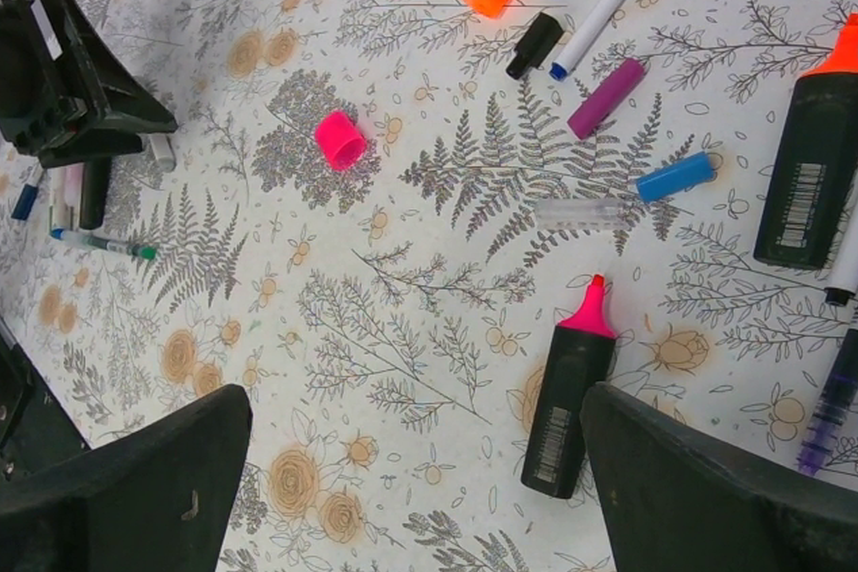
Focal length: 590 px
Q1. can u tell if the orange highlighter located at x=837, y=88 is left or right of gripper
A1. right

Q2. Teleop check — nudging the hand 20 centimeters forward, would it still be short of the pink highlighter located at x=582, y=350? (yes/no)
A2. no

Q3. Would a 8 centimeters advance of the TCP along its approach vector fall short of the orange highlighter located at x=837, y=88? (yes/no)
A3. yes

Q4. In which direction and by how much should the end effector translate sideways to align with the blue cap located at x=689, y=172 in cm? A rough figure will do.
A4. right: 12 centimeters

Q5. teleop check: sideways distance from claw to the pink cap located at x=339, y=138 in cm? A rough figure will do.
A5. left: 5 centimeters

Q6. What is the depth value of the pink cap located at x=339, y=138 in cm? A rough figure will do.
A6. roughly 36 centimeters

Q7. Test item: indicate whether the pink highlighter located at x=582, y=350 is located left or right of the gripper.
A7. right

